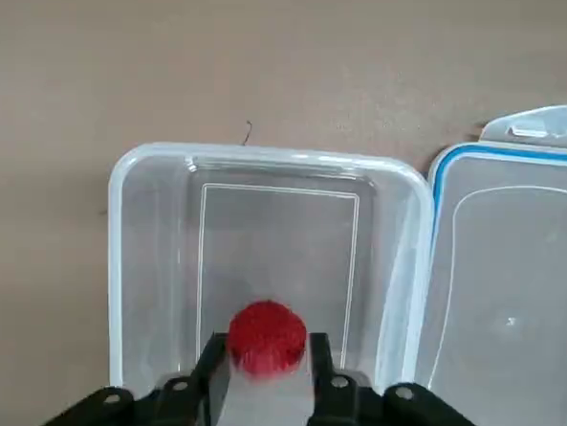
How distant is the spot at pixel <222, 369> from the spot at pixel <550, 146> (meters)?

Approx. 0.198 meters.

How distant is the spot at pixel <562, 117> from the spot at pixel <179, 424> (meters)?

Approx. 0.228 meters.

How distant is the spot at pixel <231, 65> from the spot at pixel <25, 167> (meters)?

Approx. 0.133 meters.

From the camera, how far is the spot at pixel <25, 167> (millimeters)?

Approx. 217 millimeters.

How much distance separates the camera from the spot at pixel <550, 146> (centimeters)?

Approx. 19.4 centimeters.

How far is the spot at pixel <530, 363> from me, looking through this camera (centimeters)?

Approx. 21.5 centimeters.

